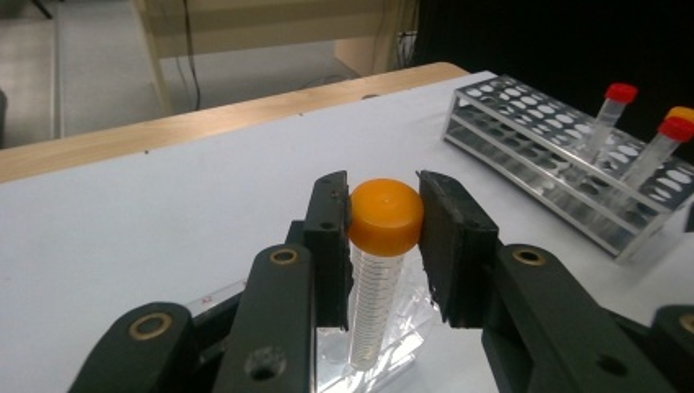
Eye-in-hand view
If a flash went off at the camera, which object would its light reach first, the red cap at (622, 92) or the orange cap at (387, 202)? the orange cap
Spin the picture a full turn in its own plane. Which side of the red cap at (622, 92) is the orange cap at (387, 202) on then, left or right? left
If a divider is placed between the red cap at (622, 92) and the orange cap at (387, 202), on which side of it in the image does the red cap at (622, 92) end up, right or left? right
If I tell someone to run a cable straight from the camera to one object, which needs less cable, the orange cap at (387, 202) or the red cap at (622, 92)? the orange cap
